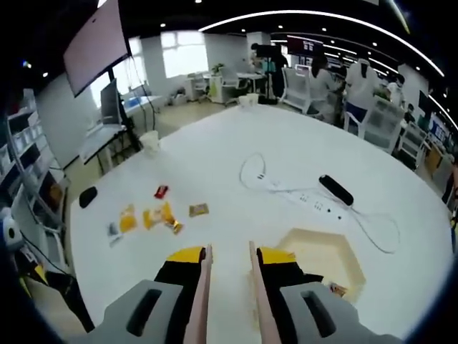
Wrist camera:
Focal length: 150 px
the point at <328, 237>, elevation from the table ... 25 mm
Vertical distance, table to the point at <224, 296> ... 0 mm
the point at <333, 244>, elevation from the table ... 16 mm
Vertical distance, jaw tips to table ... 150 mm
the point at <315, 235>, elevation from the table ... 25 mm
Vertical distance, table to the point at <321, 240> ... 18 mm
